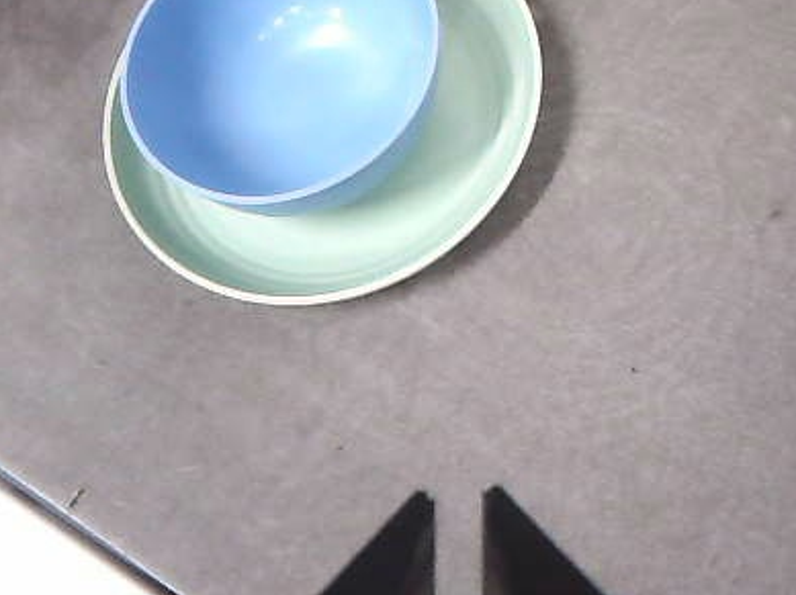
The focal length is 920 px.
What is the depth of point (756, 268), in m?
0.38
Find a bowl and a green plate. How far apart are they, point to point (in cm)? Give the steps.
Bowl: at (281, 62), depth ≈ 43.0 cm
Green plate: at (352, 250), depth ≈ 39.9 cm
Offset in the image plane ≈ 9.7 cm
Depth offset = 43.0 - 39.9 = 3.1 cm
Total distance = √(offset in the image plane² + depth offset²) = √(9.7² + 3.1²) = 10.2 cm
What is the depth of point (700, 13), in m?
0.42
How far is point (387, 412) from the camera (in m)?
0.38
